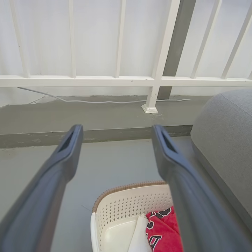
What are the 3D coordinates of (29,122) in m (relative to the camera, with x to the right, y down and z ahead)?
(-0.421, -0.014, 0.710)

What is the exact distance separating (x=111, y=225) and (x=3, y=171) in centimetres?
43.1

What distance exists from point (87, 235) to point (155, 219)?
0.640 feet

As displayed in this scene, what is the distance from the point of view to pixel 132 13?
0.828 metres

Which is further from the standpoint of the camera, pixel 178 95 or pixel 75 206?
pixel 178 95

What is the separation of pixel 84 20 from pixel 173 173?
912mm

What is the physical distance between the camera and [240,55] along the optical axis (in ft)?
3.478

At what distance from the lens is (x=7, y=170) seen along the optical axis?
592 mm

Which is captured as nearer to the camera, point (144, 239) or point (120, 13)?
point (144, 239)

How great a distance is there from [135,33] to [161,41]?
0.234m

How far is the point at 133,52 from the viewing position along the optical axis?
3.095 feet

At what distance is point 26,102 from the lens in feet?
2.755

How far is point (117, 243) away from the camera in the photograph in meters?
0.469

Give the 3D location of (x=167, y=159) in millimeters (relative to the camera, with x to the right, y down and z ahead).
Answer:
(19, 16, 83)

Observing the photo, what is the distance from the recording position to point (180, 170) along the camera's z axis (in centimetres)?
7.7

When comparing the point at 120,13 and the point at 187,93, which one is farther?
the point at 187,93

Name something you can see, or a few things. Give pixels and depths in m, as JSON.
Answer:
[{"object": "basket", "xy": [128, 203], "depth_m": 0.489}]

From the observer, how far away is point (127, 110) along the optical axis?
895mm
